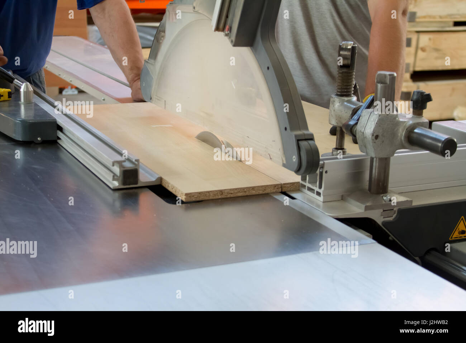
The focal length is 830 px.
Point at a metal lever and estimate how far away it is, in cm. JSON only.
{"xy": [356, 117], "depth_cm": 176.0}
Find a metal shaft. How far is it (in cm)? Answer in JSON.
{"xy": [432, 141], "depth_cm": 159.7}
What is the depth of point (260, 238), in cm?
160.0
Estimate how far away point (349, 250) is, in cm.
155.7
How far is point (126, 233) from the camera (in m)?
1.605
